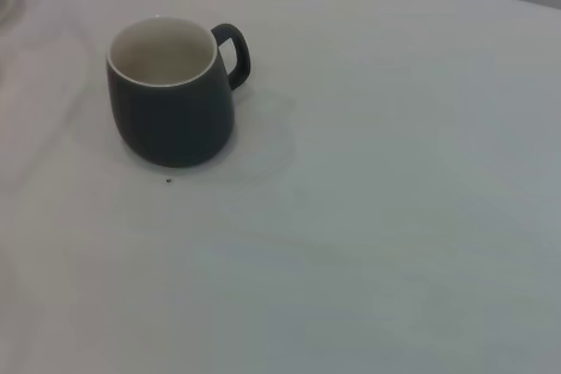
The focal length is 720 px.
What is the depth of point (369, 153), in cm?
61.7
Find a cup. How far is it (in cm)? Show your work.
Pixel: (170, 82)
Opposite edges: (110, 91), (231, 91)
Span in pixels = 231 - 110 = 121 px
True span ≈ 9.1 cm
Depth = focal length × true span / span in pixels = 720 × 9.1 / 121 = 54.1 cm
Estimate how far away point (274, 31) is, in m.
0.687
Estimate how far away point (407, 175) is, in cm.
60.7
